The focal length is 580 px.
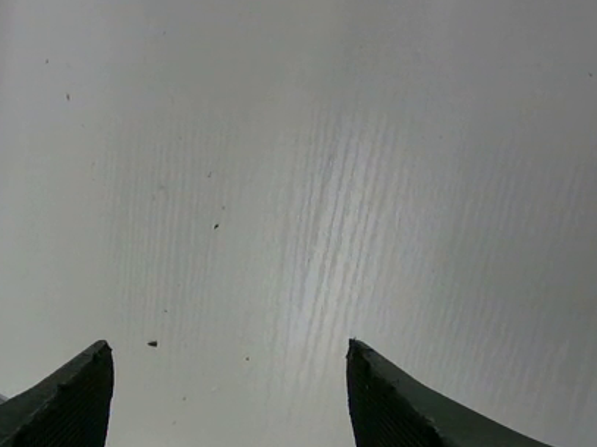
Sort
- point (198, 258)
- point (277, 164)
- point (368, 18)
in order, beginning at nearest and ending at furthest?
point (368, 18) → point (277, 164) → point (198, 258)

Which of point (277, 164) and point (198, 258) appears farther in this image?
point (198, 258)

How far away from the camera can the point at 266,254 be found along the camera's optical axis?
0.892 feet

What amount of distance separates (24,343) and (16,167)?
115 millimetres

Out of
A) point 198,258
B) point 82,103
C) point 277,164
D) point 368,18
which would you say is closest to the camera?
point 368,18

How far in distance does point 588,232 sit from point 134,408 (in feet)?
0.802

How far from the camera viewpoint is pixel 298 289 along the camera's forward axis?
0.873ft

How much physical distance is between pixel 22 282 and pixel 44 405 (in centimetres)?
28.7

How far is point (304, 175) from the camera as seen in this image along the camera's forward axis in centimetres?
26.1

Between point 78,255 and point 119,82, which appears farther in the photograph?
point 78,255

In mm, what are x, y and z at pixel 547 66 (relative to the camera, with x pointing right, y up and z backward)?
(87, 55, -218)

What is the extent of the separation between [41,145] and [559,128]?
0.270 metres

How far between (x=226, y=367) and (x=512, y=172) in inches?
6.31

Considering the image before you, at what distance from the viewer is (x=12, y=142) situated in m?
0.343

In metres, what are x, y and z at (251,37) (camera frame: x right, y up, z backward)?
(-0.022, 0.084, -0.267)

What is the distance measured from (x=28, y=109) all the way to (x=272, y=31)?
16.6 cm

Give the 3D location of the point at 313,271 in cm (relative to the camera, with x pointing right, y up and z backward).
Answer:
(0.6, -2.2, -26.2)

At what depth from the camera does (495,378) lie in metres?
0.232

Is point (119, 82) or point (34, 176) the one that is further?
point (34, 176)

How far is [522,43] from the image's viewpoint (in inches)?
8.69

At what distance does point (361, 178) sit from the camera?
25.0 cm

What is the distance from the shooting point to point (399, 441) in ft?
0.331

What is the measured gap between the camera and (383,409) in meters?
0.112
